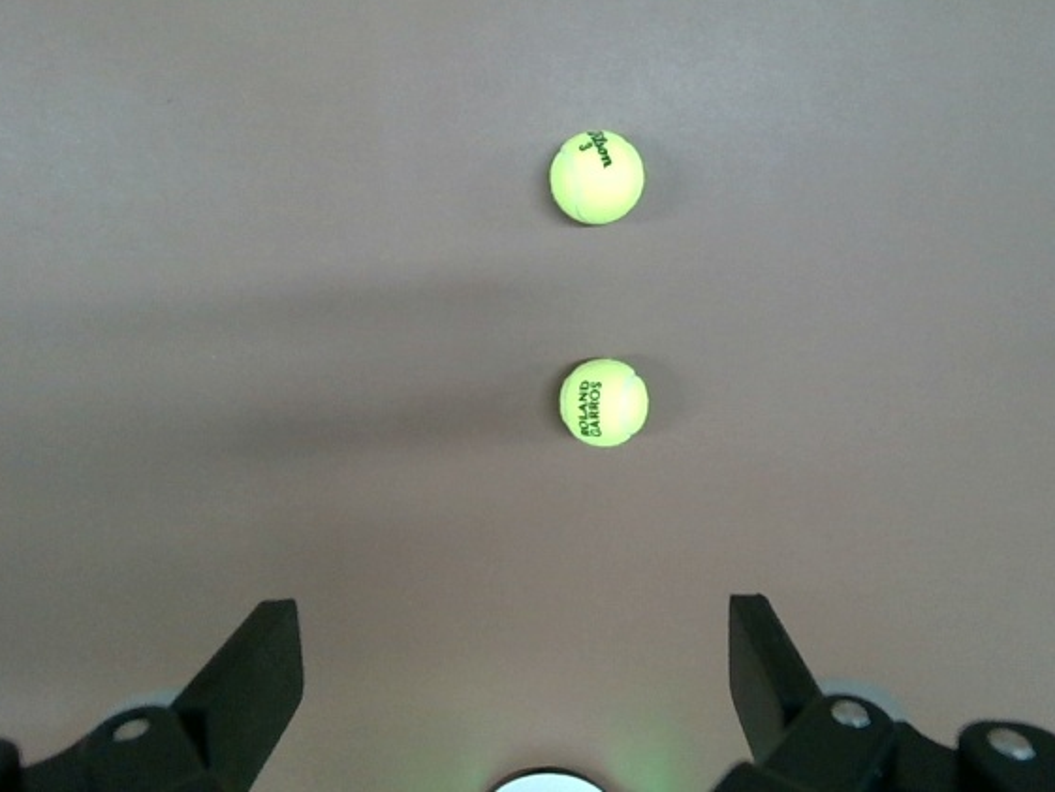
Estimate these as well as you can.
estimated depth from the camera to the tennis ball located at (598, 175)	50.8 centimeters
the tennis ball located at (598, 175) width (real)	6.7 centimeters
